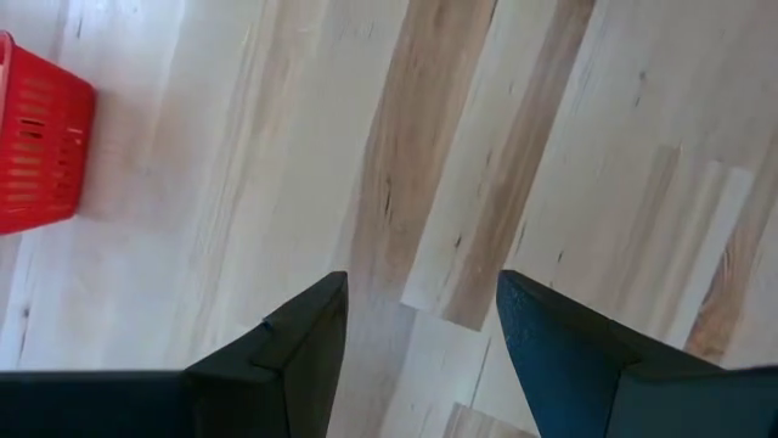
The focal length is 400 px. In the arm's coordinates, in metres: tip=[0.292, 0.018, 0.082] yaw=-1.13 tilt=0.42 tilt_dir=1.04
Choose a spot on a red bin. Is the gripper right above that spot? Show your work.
Red bin: pixel (46, 97)
Where the gripper would land: (458, 257)
Error right in the picture ≈ -0.228 m
Error up in the picture ≈ 0.090 m
Picture right, in the arm's axes = (cos(yaw), sin(yaw)) = (cos(-1.13), sin(-1.13)) = (0.427, -0.904)
Picture up, in the arm's axes = (-sin(yaw), cos(yaw)) = (0.904, 0.427)
Move = error right × picture right + error up × picture up = -0.228 × (0.427, -0.904) + 0.090 × (0.904, 0.427) = (-0.016, 0.245) m
Goal = tip + move = (0.292, 0.018) + (-0.016, 0.245) = (0.276, 0.263) m
Distance to move = √((-0.016)² + 0.245²) = 0.246 m
Lined up (within 0.02 m)? 0.246 ≥ 0.02, so no
